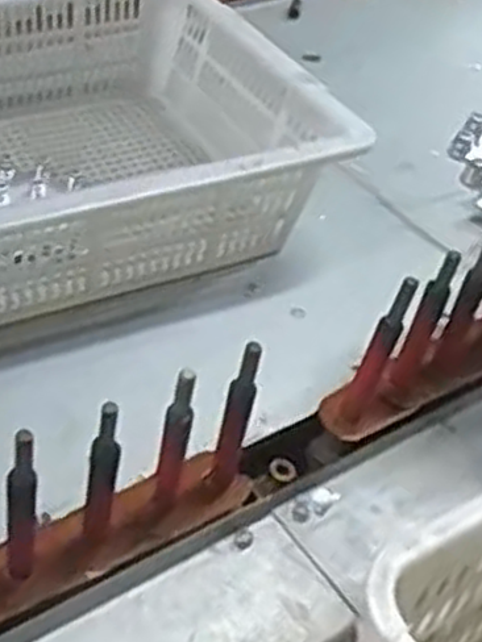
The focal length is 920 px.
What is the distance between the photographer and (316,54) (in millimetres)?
1178

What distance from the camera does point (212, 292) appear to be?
2.669ft

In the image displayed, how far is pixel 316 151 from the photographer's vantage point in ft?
2.482

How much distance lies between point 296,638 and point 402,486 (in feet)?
0.518

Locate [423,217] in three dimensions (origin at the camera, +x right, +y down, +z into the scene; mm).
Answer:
(176, -103, 932)

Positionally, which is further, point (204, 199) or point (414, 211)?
point (414, 211)

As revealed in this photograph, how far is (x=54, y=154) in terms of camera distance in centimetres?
90.2

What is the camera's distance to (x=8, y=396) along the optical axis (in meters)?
0.713

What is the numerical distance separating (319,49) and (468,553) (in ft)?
2.555

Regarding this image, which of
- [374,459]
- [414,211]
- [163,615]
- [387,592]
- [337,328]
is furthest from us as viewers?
[414,211]

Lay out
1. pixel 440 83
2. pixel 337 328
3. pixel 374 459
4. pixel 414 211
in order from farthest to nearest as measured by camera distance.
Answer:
pixel 440 83 → pixel 414 211 → pixel 337 328 → pixel 374 459

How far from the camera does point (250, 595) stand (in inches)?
23.78

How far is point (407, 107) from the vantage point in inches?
44.22

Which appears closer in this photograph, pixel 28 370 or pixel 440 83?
pixel 28 370

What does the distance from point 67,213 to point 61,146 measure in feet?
0.895

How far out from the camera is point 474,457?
73.9 cm

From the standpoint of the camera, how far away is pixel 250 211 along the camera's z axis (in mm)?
797

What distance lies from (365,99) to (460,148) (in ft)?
1.478

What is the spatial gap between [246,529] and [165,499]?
0.199ft

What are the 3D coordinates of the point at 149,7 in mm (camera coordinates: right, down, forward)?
(-100, -349, 993)

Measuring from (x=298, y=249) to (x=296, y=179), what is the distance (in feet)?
0.339

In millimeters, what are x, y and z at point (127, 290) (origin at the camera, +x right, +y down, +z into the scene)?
(-98, -27, 794)
